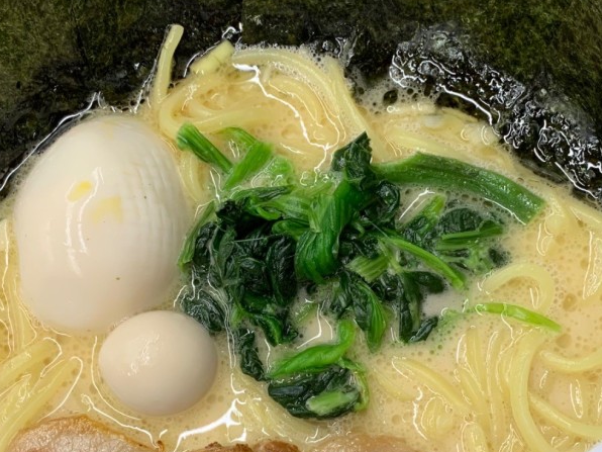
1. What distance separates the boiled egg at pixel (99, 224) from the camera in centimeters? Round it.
30 cm
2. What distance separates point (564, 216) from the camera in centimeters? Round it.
32 cm
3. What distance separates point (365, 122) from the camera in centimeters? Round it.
33 cm
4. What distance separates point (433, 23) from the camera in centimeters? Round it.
34 cm
